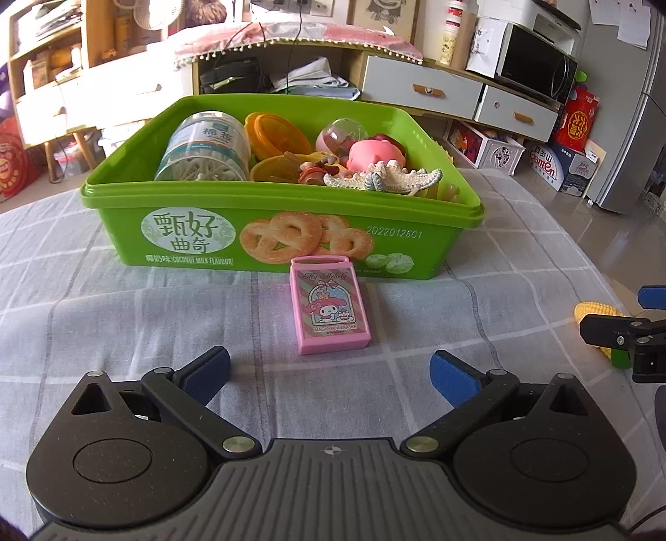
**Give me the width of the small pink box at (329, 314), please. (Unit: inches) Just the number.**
1.5

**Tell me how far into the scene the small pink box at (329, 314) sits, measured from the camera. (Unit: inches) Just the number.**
6.5

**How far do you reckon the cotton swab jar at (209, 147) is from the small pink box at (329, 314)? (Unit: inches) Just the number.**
5.0

